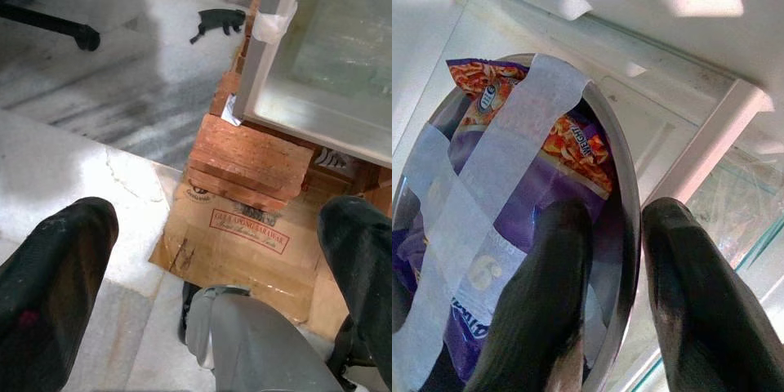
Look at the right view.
farther of the bowl at (496,245) and the spot at (437,126) - the spot at (437,126)
farther of the spot at (532,118) and the spot at (418,323) - the spot at (418,323)
farther of the spot at (452,318) and the spot at (608,162) - the spot at (452,318)
